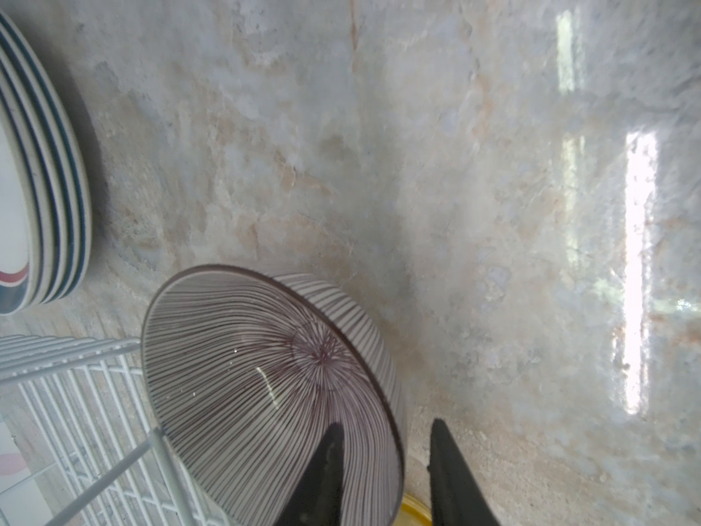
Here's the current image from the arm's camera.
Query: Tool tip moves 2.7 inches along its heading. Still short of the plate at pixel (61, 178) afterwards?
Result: Yes
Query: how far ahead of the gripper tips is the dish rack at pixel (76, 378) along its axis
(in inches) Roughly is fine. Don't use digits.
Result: Six inches
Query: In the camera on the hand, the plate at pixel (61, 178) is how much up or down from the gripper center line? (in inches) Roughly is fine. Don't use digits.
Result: Two inches up
